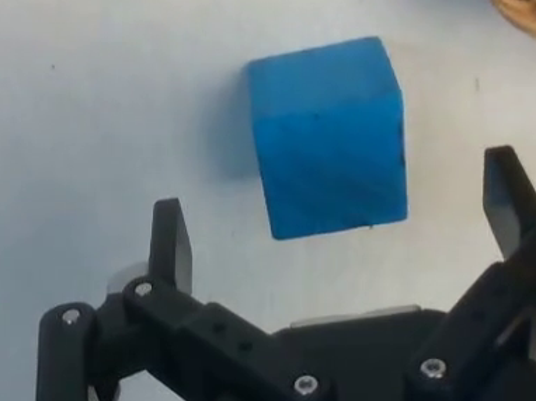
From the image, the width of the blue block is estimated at 0.05 metres.
